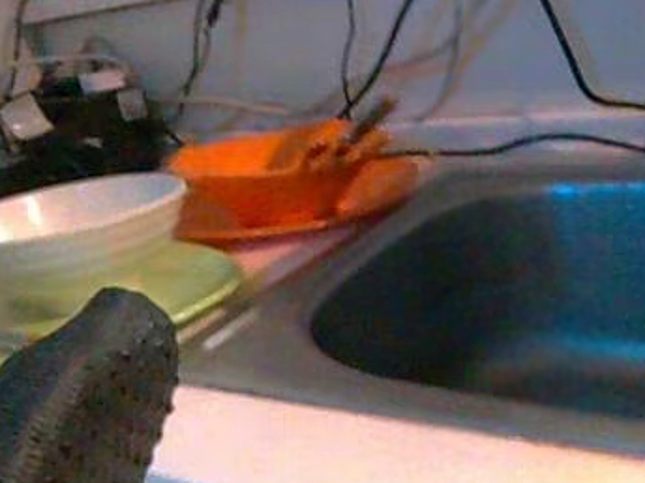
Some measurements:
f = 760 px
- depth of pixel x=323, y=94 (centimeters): 80.9
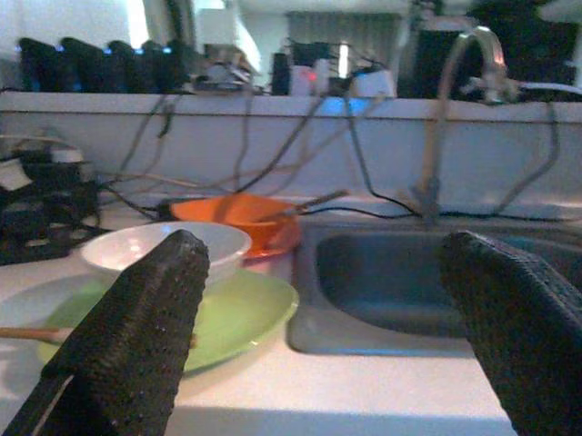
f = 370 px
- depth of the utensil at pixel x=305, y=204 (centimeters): 51.9
